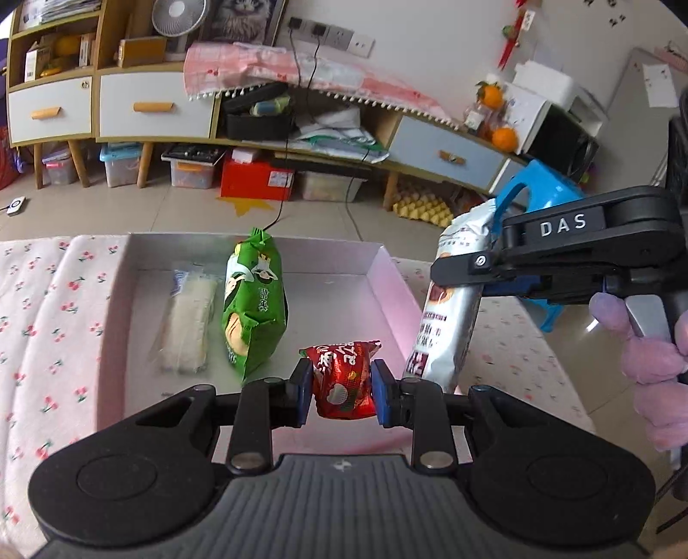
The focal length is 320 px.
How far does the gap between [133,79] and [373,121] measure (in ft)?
2.554

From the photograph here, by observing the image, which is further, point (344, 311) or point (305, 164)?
point (305, 164)

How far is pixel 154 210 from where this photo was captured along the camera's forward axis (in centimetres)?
80.6

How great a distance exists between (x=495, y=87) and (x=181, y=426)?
52.38 inches

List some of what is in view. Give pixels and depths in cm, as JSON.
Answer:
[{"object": "red packet", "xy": [342, 379], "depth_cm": 13.7}]

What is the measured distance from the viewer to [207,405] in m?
0.083

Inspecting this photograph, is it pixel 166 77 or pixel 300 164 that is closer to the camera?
pixel 166 77

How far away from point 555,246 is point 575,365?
1.282 metres

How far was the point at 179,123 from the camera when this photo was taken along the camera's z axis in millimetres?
724

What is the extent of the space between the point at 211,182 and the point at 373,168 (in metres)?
0.547

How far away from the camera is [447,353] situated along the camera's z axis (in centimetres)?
17.7

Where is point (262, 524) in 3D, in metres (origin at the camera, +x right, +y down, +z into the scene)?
(-0.013, 0.039, 0.042)

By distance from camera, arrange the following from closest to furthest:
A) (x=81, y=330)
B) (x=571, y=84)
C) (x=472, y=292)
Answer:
(x=472, y=292)
(x=81, y=330)
(x=571, y=84)

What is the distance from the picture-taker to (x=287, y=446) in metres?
0.200

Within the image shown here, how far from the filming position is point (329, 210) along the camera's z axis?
40.97 inches

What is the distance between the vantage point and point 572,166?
41.78 inches

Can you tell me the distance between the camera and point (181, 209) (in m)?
0.840

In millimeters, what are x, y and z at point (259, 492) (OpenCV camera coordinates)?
(-15, 37, 49)
